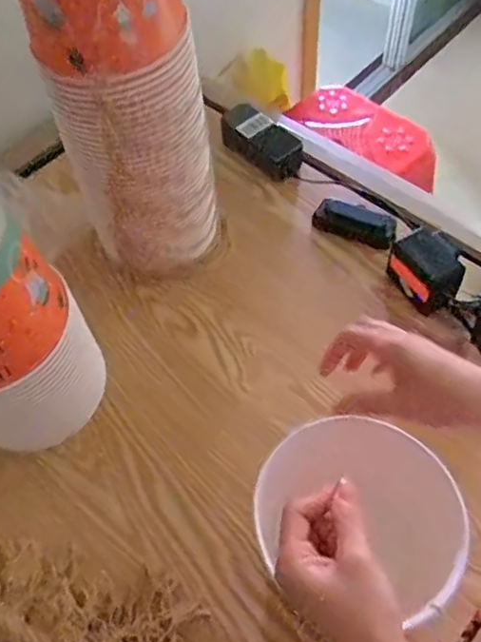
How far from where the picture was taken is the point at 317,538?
395 millimetres

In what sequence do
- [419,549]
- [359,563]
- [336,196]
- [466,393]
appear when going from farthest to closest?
[336,196] > [419,549] > [466,393] > [359,563]

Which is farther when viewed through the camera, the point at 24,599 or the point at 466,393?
the point at 24,599

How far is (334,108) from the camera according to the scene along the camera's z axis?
1198 mm

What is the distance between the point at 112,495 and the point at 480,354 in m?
0.444

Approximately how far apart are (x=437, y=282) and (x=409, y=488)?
23.8cm

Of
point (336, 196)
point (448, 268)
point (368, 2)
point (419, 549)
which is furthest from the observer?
point (368, 2)

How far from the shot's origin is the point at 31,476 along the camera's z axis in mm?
642

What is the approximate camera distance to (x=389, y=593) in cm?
37.0

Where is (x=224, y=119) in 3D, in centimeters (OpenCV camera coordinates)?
(-2.4, -30.7, 87.9)

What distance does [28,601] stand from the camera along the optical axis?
21.79 inches

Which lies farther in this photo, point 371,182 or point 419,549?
point 371,182

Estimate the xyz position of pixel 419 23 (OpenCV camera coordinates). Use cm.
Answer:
(66.8, -111.1, 217.3)

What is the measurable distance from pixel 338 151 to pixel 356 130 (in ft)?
1.001

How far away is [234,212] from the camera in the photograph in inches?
32.44

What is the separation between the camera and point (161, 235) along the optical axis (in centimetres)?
69.9

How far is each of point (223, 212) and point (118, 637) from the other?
0.525 metres

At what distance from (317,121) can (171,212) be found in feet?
2.048

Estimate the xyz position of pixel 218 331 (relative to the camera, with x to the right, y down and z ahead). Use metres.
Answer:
(-0.028, 0.012, 0.738)

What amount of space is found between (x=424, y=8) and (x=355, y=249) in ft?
5.899

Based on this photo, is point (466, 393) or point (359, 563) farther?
point (466, 393)

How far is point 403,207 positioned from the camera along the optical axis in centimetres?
81.9

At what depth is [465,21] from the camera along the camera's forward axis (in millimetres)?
2266
